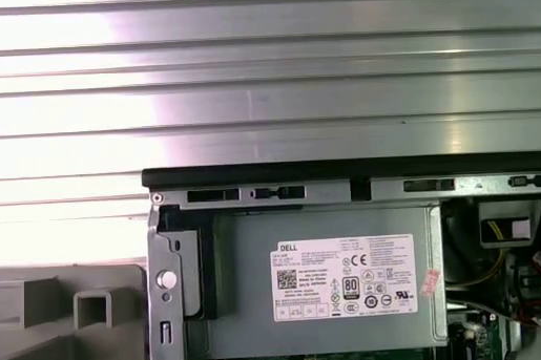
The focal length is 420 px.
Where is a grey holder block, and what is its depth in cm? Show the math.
Location: (113, 308)
Edge pixels: (74, 310), (137, 306)
Apparent size = √((137 − 74)² + (310 − 306)²) = 63 px
Actual size ≈ 5.1 cm
Depth = focal length × actual size / apparent size = 420 × 5.1 / 63 = 34.0 cm
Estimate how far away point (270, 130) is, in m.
0.384
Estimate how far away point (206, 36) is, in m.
0.385
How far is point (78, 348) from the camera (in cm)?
36.7
